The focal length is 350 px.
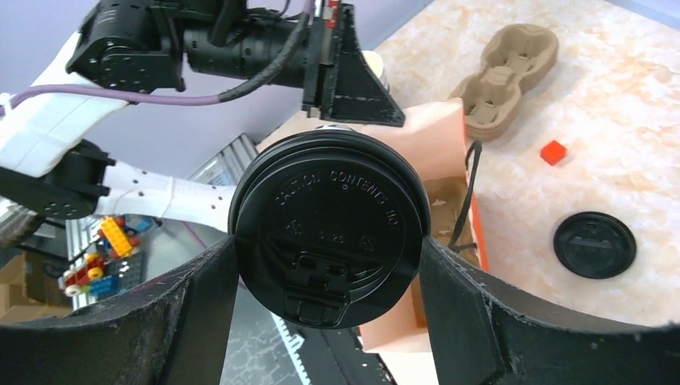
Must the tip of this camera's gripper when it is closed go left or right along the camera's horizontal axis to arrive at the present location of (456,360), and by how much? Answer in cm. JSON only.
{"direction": "right", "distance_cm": 3.8}

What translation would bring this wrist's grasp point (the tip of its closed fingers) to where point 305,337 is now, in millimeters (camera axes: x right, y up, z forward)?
(-56, -222, 441)

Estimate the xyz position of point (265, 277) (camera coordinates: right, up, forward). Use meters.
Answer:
(-0.031, -0.034, 0.144)

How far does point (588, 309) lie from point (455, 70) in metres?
0.480

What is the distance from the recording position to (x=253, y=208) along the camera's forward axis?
0.137 meters

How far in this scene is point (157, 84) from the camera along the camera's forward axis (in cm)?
29.8

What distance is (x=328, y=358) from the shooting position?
1.841 feet

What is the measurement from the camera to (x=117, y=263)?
2.764ft

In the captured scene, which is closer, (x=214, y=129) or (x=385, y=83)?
(x=385, y=83)

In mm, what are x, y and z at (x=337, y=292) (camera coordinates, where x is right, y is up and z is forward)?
(-1, -41, 146)

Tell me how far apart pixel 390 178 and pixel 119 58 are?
259 mm

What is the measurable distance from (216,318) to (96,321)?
53mm

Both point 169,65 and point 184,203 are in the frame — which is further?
point 184,203

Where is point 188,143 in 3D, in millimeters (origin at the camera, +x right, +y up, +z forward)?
(-355, 119, 809)

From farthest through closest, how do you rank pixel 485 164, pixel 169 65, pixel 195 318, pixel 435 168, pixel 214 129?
pixel 214 129, pixel 485 164, pixel 435 168, pixel 169 65, pixel 195 318

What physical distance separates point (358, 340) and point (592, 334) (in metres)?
0.556

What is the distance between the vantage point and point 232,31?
0.941 feet

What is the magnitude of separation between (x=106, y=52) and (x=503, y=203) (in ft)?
1.797

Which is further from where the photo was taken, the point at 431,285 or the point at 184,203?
the point at 184,203

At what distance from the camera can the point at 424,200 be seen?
0.459 feet

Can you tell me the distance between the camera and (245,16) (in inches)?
11.21

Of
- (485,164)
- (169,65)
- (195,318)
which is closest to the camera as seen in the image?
(195,318)

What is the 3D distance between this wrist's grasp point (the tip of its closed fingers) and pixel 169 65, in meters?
0.229

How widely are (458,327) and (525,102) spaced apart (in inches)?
24.67

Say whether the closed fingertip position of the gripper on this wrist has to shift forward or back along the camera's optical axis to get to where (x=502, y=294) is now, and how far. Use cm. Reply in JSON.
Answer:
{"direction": "back", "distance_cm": 6.3}

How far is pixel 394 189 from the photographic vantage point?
0.133 m

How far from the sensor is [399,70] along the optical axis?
0.756 metres
